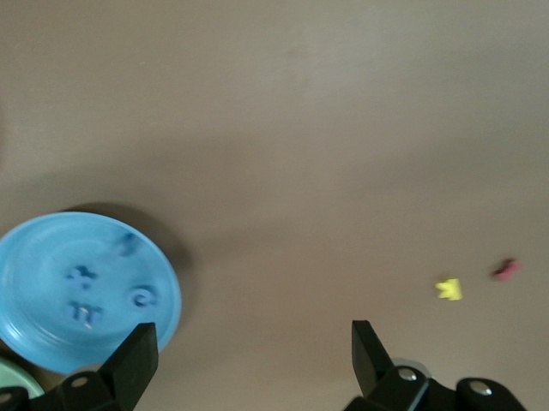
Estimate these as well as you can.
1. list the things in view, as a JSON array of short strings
["blue plate", "small blue pieces", "small yellow piece", "small pinkish-red piece", "pale green round object", "black gripper fingers", "plain tabletop"]
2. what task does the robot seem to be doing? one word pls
sorting
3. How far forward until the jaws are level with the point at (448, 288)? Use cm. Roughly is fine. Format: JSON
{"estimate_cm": 26}
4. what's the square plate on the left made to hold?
the plate is round, not square; it's holding small pieces
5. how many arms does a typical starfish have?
five
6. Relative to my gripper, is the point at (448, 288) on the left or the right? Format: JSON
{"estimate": "right"}
